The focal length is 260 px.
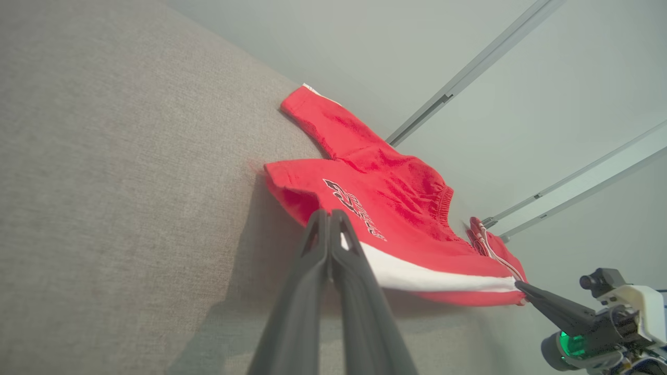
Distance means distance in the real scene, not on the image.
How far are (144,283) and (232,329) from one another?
54 mm

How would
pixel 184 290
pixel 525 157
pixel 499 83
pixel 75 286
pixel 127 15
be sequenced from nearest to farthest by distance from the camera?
pixel 75 286 → pixel 184 290 → pixel 127 15 → pixel 499 83 → pixel 525 157

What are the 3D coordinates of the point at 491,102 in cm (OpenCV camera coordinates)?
(53.0, -26.0, 84.2)

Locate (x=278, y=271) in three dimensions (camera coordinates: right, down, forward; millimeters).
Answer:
(-38, 65, 185)

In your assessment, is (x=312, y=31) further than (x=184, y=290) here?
Yes

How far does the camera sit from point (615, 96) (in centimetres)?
87.2

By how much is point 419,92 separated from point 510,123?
16.21 inches

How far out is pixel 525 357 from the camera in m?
0.404

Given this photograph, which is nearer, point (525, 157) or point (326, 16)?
point (326, 16)

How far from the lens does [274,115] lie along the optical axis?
0.960 feet

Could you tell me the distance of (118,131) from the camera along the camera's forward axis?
16.5 cm

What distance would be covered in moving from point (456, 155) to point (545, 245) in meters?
0.681

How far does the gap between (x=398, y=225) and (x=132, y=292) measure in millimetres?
235

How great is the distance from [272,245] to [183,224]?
0.205ft

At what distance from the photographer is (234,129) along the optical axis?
236mm

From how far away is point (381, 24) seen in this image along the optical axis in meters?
0.619

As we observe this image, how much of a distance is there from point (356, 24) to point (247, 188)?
57.1 centimetres

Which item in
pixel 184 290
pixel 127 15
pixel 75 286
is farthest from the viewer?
pixel 127 15

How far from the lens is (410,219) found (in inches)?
12.92

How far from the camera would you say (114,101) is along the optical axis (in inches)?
6.90

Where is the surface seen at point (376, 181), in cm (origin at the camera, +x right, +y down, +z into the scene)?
(5.8, 0.1, 33.5)

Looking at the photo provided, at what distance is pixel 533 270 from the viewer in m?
1.184
